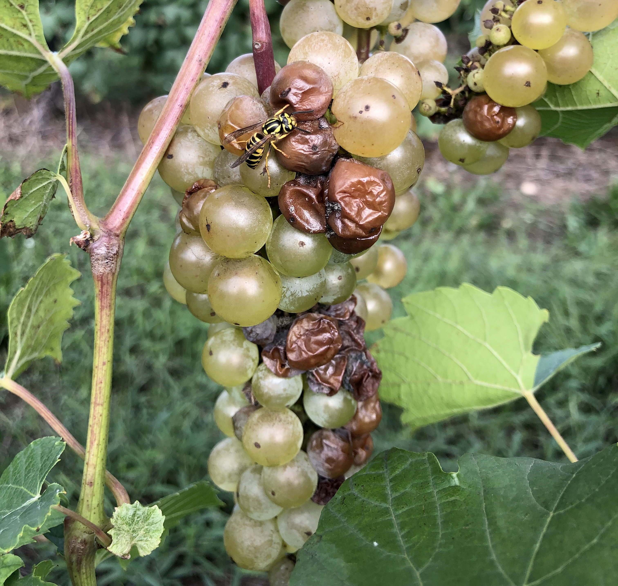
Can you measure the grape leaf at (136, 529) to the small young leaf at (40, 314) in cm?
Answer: roughly 6.8 cm
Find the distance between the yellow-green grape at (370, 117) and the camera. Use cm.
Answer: roughly 15.3 cm
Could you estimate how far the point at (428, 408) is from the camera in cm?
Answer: roughly 24.1 cm
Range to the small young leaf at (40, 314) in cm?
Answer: roughly 20.5 cm
